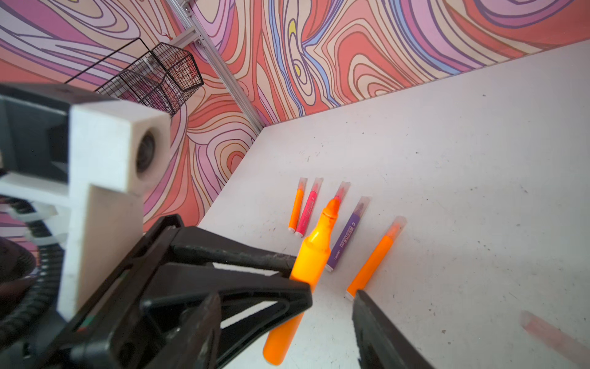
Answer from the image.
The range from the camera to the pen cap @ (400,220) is 322 mm.
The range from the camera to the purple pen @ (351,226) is 349 mm.
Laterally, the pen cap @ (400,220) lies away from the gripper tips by 178 mm to the right.
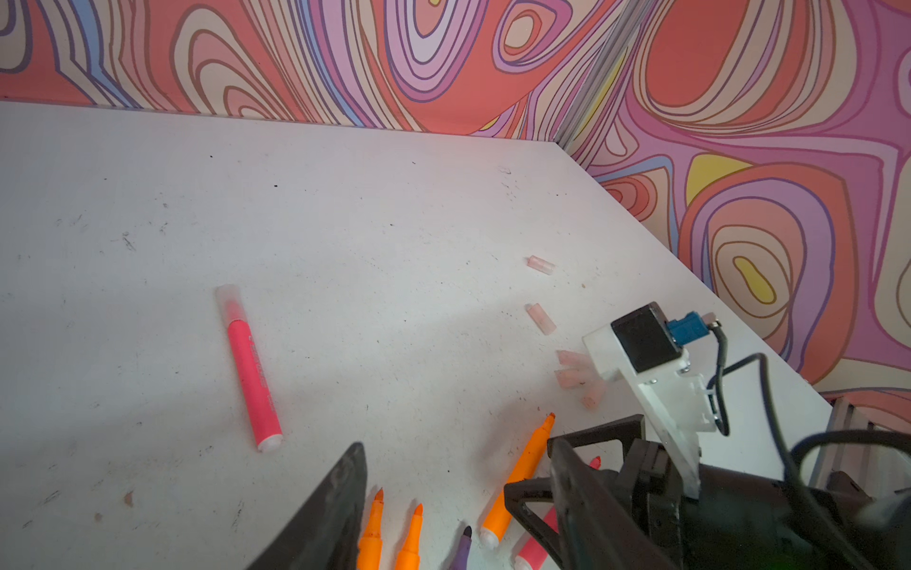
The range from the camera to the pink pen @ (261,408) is 224 mm.
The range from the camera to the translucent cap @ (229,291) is 277 mm.
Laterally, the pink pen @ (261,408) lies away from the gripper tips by 138 mm to the left.
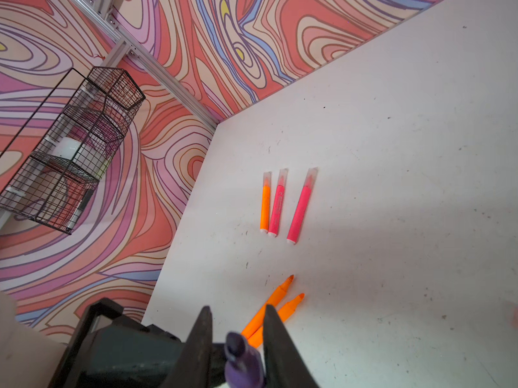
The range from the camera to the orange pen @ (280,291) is 331 mm.
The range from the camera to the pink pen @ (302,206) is 379 mm.
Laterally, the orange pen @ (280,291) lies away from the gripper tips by 65 mm to the right.
